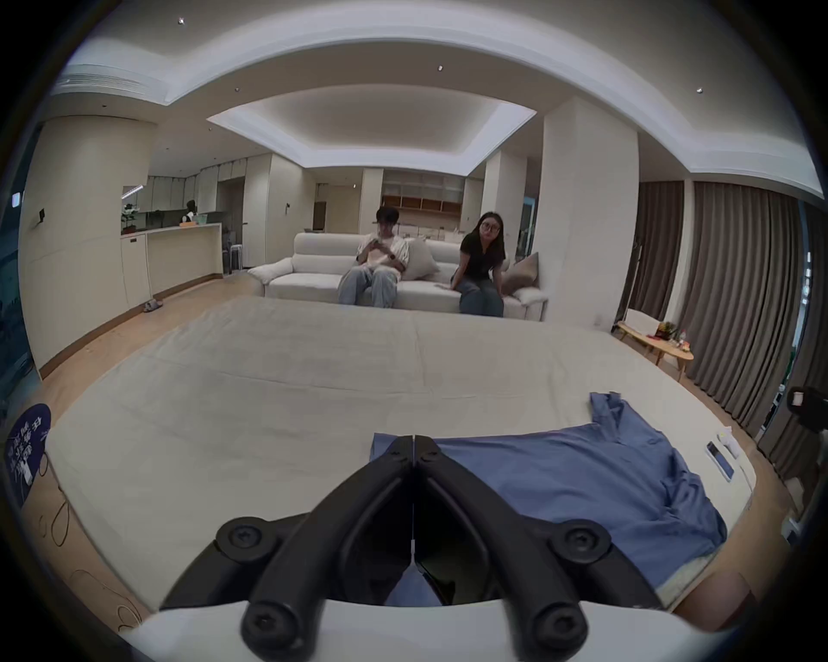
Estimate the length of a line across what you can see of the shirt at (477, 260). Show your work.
Actual span ≈ 32.3 cm
Edges: (460, 245), (489, 271)
Span in pixels = √((489 - 460)² + (271 - 245)²) = 39 px
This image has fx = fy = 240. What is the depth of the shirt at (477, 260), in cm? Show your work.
Distance from the camera = focal length · actual span / span in pixels = 240 · 32.3 / 39 = 198.8 cm
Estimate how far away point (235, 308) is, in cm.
87.3
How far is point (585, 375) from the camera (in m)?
0.630
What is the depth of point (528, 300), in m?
1.905
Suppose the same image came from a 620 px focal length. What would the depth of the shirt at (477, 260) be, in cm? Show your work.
Distance from the camera = focal length · actual span / span in pixels = 620 · 32.3 / 39 = 513.5 cm
